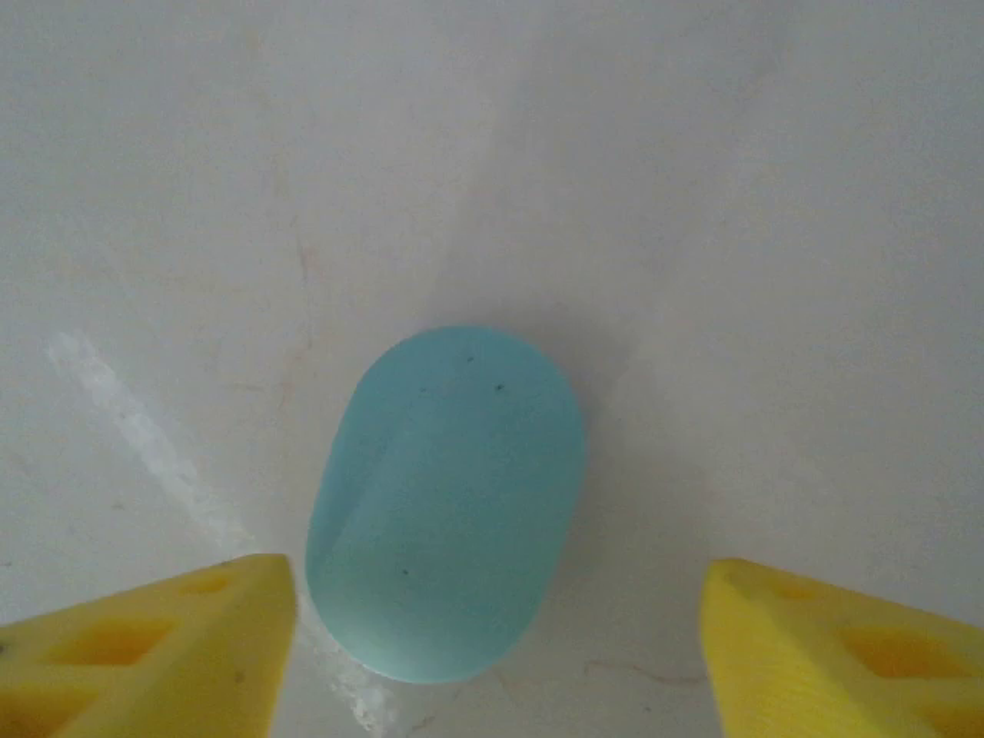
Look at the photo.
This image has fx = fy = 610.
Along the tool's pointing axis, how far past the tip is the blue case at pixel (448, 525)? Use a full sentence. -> Measured along the approach axis, the fingertips are short of the blue case at pixel (448, 525) by 0.006 m.
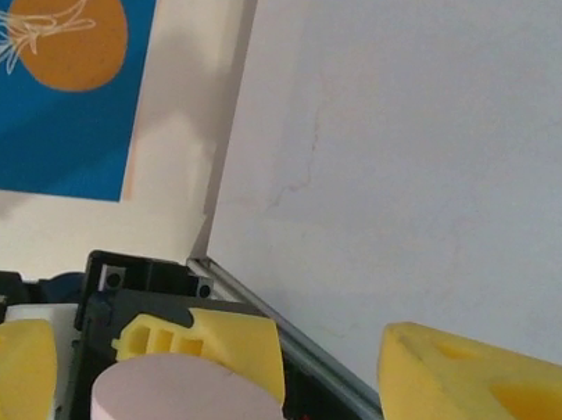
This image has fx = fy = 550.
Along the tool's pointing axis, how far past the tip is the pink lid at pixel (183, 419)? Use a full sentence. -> Measured along the approach axis, the fingertips are short of the pink lid at pixel (183, 419) by 0.022 m.
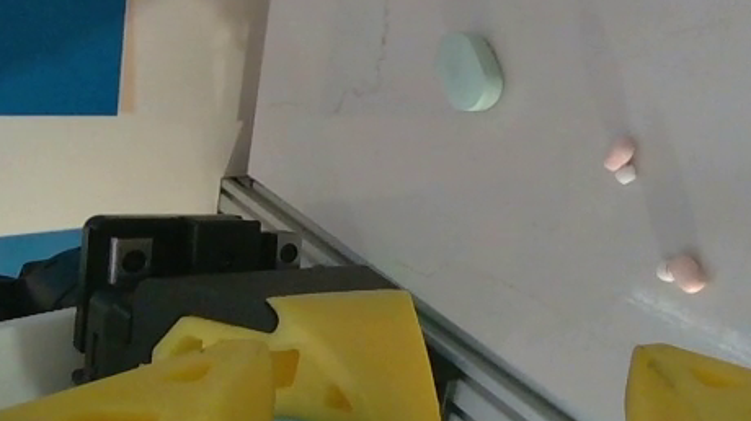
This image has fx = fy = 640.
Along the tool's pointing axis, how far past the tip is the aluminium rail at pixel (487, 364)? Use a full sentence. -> Measured along the approach axis, the fingertips are short of the aluminium rail at pixel (487, 364) by 0.282 m.
